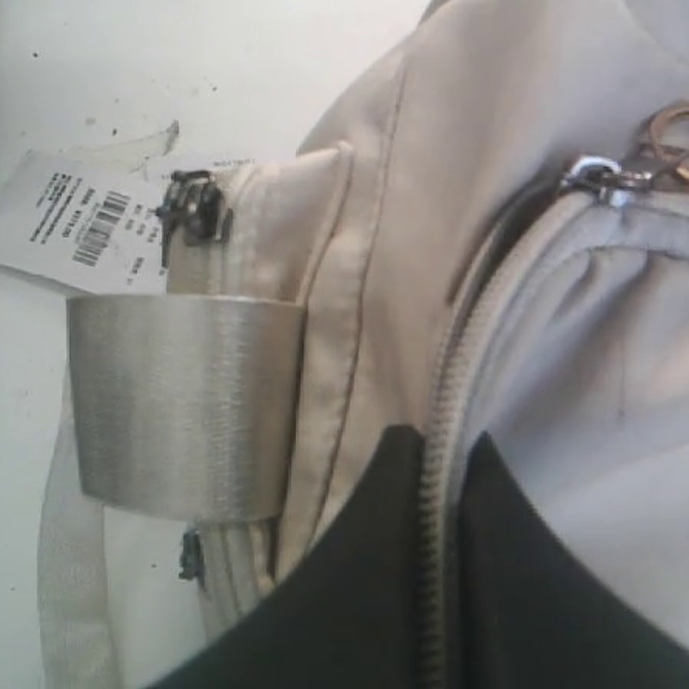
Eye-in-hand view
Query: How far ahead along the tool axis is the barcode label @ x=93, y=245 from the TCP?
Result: 165 millimetres
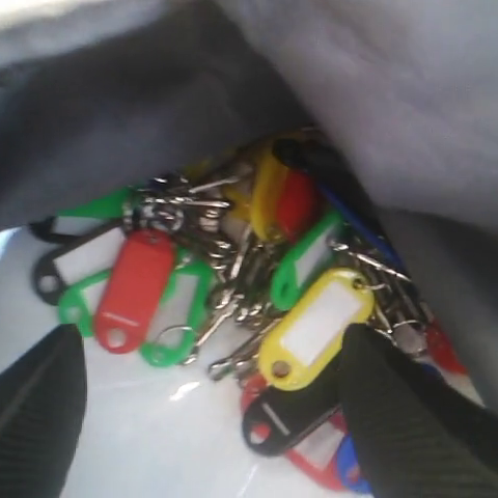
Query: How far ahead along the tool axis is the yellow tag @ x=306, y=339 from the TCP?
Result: 47 millimetres
